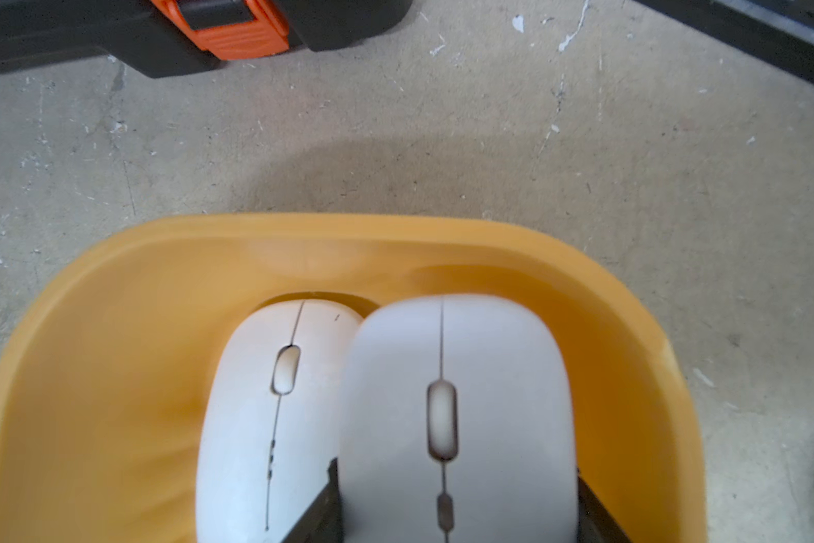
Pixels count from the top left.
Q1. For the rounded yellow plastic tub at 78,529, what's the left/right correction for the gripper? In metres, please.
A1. 0.105 m left.

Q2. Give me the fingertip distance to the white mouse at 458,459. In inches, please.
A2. About 1.2 in.

